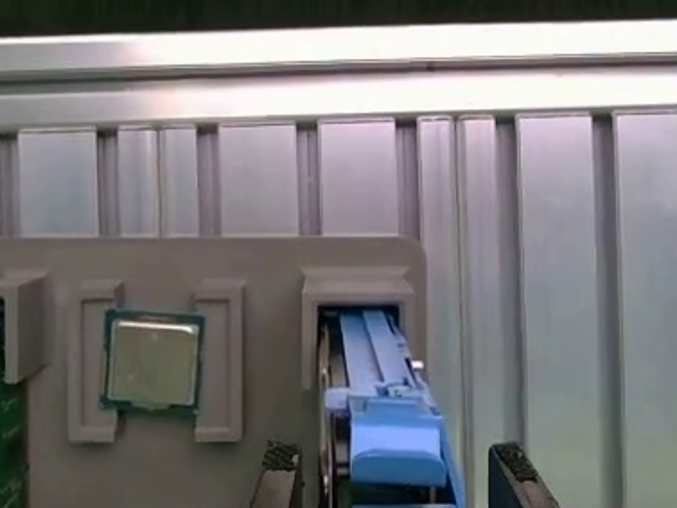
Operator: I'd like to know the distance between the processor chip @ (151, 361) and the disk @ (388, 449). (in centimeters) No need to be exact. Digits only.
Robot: 16
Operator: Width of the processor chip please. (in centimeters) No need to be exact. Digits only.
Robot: 4
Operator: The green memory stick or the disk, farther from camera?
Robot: green memory stick
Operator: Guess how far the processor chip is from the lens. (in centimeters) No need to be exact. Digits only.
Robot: 26
